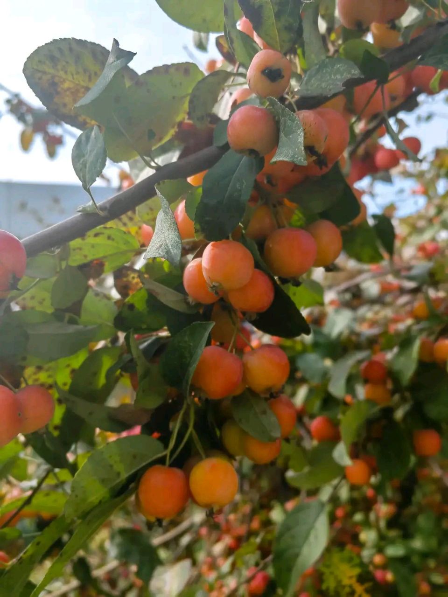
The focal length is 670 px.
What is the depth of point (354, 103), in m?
0.393
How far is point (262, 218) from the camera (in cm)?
33.5
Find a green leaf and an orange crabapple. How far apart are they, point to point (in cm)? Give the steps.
Green leaf: pixel (67, 75), depth ≈ 33.4 cm
Orange crabapple: pixel (162, 492), depth ≈ 29.5 cm
Difference across the image ≈ 20.4 cm
Depth difference = 33.4 - 29.5 = 3.9 cm
Total distance = √(difference across the image² + depth difference²) = √(20.4² + 3.9²) = 20.8 cm
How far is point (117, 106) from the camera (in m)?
0.317
